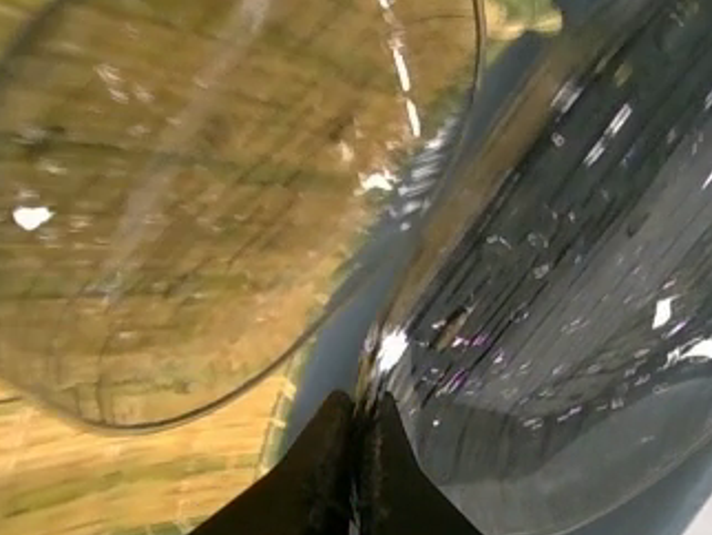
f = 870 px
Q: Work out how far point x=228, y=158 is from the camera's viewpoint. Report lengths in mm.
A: 208
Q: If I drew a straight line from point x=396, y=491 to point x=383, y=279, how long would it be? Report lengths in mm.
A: 217
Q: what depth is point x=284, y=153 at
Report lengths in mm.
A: 223
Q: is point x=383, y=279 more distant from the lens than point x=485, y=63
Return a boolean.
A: True
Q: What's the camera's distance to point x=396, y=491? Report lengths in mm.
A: 95
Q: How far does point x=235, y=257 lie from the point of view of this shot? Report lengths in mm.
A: 234
